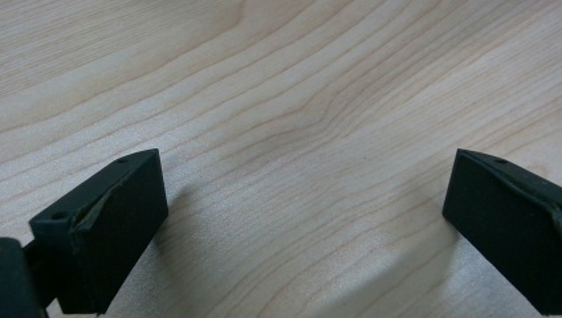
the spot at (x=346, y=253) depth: 0.120m
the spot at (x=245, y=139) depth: 0.141m
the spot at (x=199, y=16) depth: 0.175m
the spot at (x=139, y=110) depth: 0.145m
